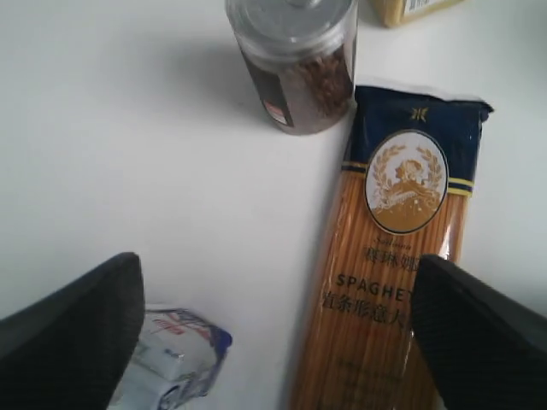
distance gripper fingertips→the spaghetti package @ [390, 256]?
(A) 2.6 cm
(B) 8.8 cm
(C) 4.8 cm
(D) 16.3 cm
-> D
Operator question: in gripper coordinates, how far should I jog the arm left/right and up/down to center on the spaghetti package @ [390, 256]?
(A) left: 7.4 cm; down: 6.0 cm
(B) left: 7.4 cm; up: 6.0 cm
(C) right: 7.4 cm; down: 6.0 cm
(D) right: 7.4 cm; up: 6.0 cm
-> C
